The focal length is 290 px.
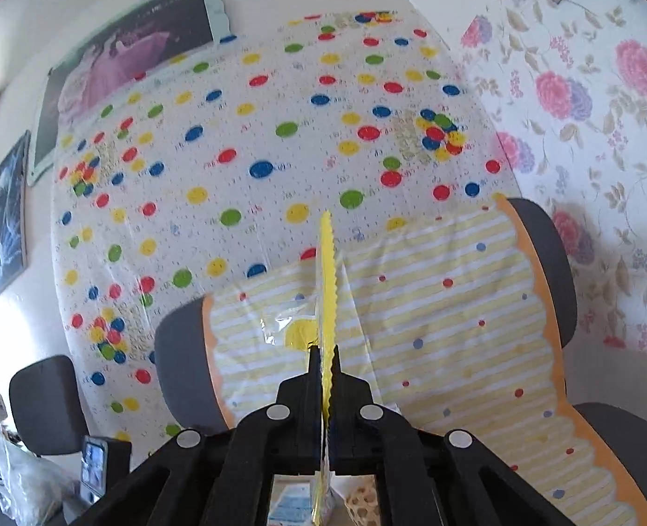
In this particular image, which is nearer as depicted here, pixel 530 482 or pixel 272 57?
pixel 530 482

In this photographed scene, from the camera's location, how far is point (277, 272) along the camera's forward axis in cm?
47.0

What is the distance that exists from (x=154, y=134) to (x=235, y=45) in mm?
360

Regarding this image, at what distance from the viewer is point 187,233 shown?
2.027ft

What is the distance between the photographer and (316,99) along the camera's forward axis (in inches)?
25.17

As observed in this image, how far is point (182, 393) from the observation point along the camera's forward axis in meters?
0.478

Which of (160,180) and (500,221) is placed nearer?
(500,221)

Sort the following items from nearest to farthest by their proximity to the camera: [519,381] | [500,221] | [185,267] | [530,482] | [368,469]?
[368,469]
[530,482]
[519,381]
[500,221]
[185,267]

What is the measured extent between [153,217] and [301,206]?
1.225 ft

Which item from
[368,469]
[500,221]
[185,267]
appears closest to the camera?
[368,469]

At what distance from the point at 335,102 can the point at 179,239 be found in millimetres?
503

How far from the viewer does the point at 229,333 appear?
47.0cm

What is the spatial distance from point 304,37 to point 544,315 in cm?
89.9

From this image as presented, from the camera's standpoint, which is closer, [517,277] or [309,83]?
[517,277]

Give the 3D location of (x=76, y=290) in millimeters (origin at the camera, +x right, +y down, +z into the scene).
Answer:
(-719, 64, 604)

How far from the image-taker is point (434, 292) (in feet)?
1.283

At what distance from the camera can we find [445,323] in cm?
37.7

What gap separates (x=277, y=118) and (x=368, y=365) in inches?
23.09

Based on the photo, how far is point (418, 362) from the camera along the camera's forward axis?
373 mm

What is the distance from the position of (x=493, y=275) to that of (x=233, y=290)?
434 mm

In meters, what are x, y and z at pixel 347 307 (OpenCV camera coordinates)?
(0.035, 0.065, 0.412)

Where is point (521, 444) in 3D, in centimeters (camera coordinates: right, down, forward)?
(28.2, 24.8, 27.1)

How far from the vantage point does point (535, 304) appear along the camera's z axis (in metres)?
0.338
